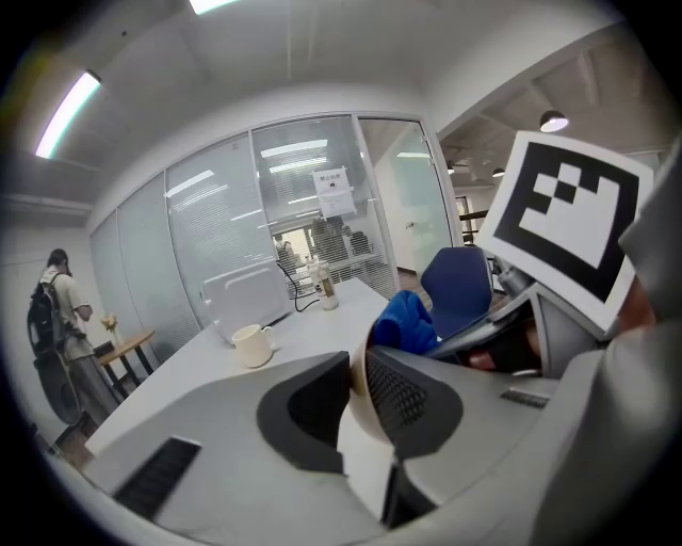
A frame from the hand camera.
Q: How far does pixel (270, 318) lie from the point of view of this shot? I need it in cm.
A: 57.9 centimetres
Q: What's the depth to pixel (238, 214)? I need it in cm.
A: 121.1 centimetres
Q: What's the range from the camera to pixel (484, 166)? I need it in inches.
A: 108.6 inches
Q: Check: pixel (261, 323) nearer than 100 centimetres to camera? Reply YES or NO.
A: YES
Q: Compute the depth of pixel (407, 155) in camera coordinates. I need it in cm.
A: 179.0 centimetres
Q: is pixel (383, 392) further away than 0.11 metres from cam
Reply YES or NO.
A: NO
